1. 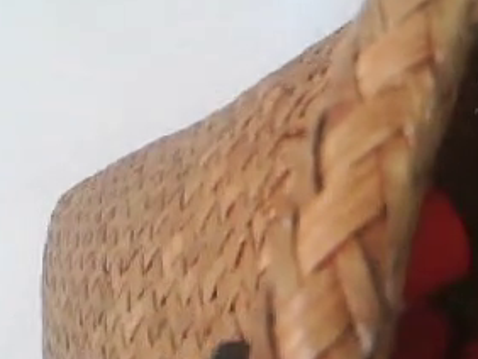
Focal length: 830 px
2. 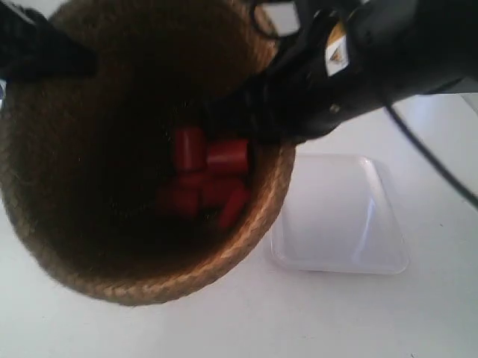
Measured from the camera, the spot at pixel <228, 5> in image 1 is 65.9 centimetres away.
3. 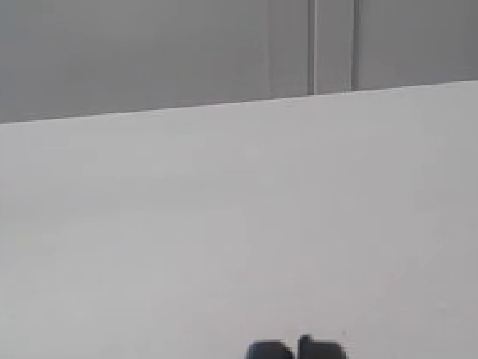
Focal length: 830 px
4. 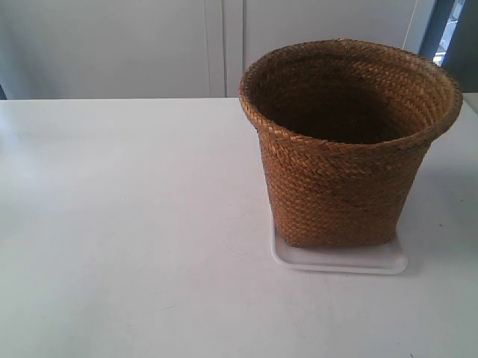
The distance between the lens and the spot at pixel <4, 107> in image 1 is 56.5 centimetres.
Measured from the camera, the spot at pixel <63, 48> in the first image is 60.7 centimetres away.
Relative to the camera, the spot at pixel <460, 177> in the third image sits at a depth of 60.9 centimetres.
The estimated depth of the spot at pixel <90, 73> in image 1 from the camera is 59.4 centimetres.
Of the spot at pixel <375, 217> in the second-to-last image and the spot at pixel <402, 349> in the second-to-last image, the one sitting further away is the spot at pixel <375, 217> in the second-to-last image.
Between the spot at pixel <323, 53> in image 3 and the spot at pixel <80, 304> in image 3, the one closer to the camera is the spot at pixel <80, 304> in image 3.
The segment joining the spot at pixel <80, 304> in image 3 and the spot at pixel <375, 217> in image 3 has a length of 20.4 centimetres.
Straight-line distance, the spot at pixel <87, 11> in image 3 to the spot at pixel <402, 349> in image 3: 66.7 centimetres.
